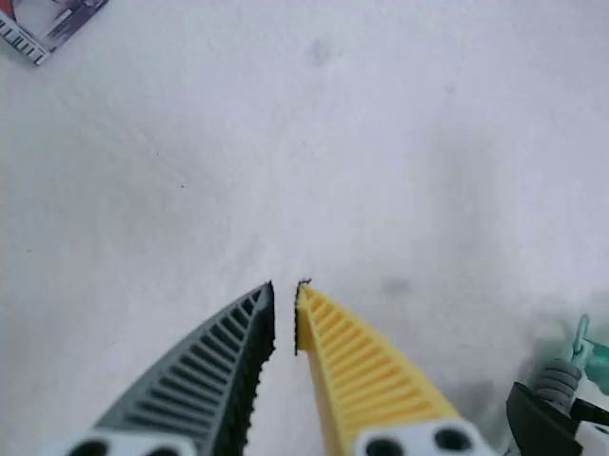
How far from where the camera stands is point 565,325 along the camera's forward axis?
0.752ft

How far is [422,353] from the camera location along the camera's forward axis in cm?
20.4

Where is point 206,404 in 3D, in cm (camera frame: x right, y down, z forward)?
(-1.8, 3.6, 8.7)

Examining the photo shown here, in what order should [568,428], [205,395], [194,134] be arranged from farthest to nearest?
[194,134] > [568,428] > [205,395]

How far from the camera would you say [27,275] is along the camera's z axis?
0.166 metres

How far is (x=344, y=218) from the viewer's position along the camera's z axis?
204 millimetres

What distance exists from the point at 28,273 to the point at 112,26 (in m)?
0.109

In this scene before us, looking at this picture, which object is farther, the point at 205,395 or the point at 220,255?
the point at 220,255

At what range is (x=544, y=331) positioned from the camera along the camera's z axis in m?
0.225

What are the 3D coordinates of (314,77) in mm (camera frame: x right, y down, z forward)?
(9, -70, 208)

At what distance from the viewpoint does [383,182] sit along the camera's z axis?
8.37 inches

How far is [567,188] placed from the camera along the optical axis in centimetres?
24.4

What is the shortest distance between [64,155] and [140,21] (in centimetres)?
6.8

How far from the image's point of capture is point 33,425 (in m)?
0.159

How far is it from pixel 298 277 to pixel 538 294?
13.2cm

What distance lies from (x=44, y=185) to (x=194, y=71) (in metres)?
0.079

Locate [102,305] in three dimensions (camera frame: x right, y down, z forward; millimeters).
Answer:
(-76, 33, 171)

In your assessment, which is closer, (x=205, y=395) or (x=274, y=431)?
(x=205, y=395)

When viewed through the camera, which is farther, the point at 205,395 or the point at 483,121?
the point at 483,121

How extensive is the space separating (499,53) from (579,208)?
98mm

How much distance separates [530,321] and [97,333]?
205 mm

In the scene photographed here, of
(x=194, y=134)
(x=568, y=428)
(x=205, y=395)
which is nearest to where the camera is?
(x=205, y=395)

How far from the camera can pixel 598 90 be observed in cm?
26.1
